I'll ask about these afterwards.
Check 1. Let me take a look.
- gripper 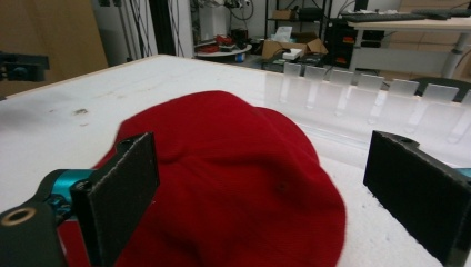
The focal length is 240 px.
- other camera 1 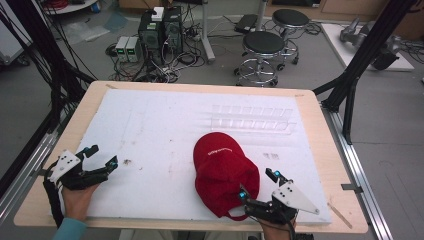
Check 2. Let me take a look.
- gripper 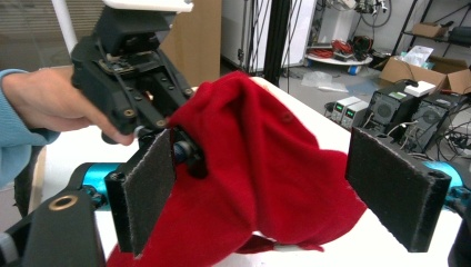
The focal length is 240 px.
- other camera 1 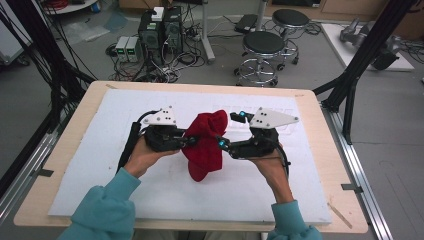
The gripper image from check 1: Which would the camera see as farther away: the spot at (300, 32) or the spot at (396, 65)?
The spot at (300, 32)
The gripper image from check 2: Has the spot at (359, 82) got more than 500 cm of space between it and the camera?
No
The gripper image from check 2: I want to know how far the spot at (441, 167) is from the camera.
7.2 cm
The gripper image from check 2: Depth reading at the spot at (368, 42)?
291.2 cm
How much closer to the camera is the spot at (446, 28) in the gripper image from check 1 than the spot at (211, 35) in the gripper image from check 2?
78.1 cm
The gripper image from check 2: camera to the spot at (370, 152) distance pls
8.7 cm
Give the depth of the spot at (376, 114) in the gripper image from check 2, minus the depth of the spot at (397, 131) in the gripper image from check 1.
124.9 cm
